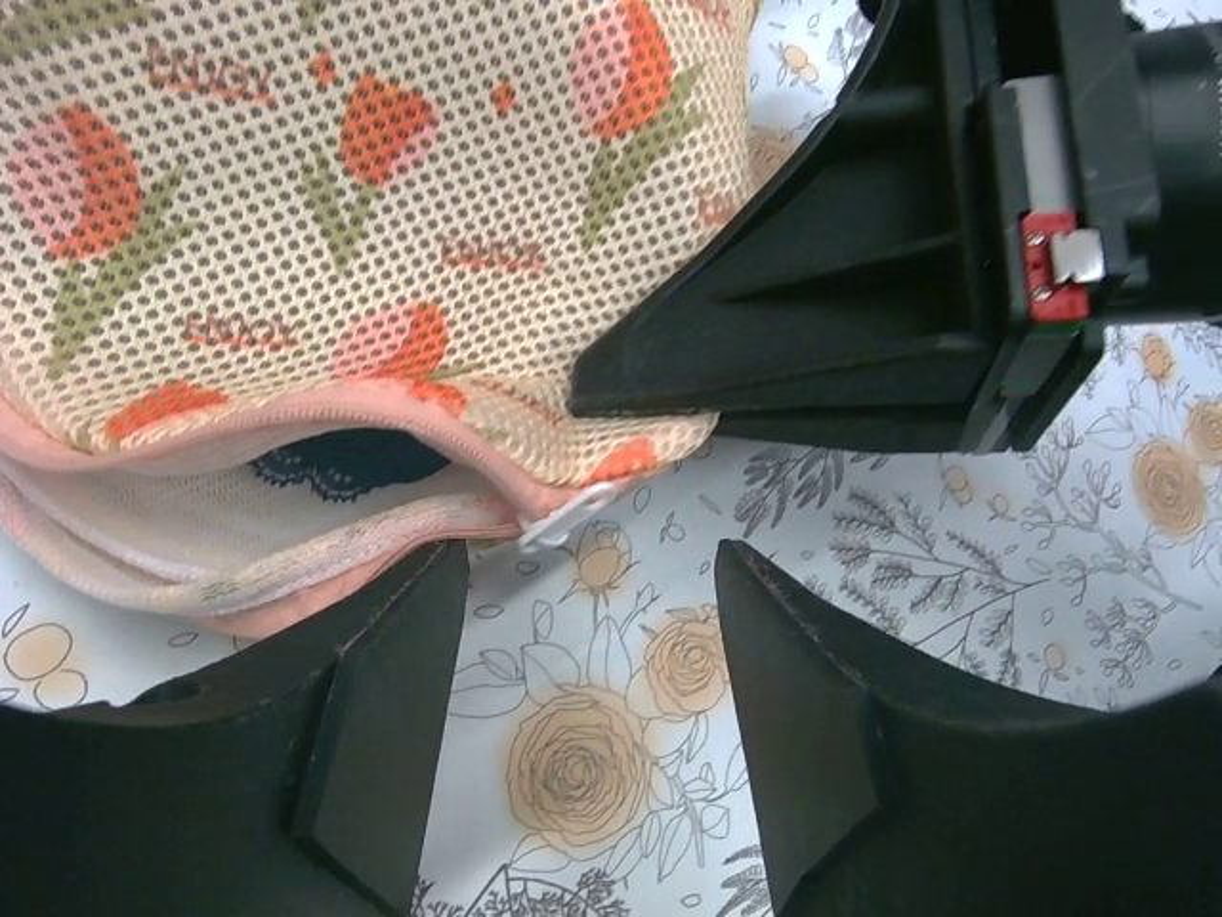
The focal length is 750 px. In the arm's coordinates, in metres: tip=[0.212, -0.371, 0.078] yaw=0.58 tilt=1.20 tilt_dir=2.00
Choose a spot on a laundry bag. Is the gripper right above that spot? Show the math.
Laundry bag: pixel (327, 211)
Going straight down, the gripper lands at: (515, 589)
Gap right in the picture ~ -0.056 m
Gap up in the picture ~ 0.069 m
Picture right, in the arm's axes = (cos(yaw), sin(yaw)) = (cos(0.58), sin(0.58)) = (0.836, 0.548)
Picture up, in the arm's axes = (-sin(yaw), cos(yaw)) = (-0.548, 0.836)
Move = gap right * picture right + gap up * picture up = -0.056 * (0.836, 0.548) + 0.069 * (-0.548, 0.836) = (-0.085, 0.027) m
Target = tip + move = (0.212, -0.371) + (-0.085, 0.027) = (0.127, -0.344) m
Distance to move = sqrt((-0.085)**2 + 0.027**2) = 0.089 m
Lined up (within 0.02 m)? 0.089 >= 0.02, so no
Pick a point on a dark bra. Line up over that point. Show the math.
Dark bra: pixel (350, 461)
Going straight down, the gripper lands at: (515, 589)
Gap right in the picture ~ -0.046 m
Gap up in the picture ~ 0.023 m
Picture right, in the arm's axes = (cos(yaw), sin(yaw)) = (cos(0.58), sin(0.58)) = (0.836, 0.548)
Picture up, in the arm's axes = (-sin(yaw), cos(yaw)) = (-0.548, 0.836)
Move = gap right * picture right + gap up * picture up = -0.046 * (0.836, 0.548) + 0.023 * (-0.548, 0.836) = (-0.051, -0.006) m
Target = tip + move = (0.212, -0.371) + (-0.051, -0.006) = (0.161, -0.377) m
Distance to move = sqrt((-0.051)**2 + (-0.006)**2) = 0.051 m
Lined up before moving (within 0.02 m)? 0.051 >= 0.02, so no
